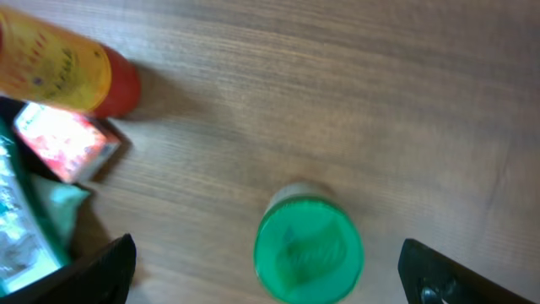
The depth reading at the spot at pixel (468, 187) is nine inches.
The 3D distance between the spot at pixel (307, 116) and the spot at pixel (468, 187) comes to six inches.
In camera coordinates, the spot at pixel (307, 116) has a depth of ten inches.
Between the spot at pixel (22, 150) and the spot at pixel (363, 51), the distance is thirteen inches.
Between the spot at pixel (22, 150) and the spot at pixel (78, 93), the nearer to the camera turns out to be the spot at pixel (78, 93).
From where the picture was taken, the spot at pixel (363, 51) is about nine inches away.
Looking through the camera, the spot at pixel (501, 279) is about nine inches away.
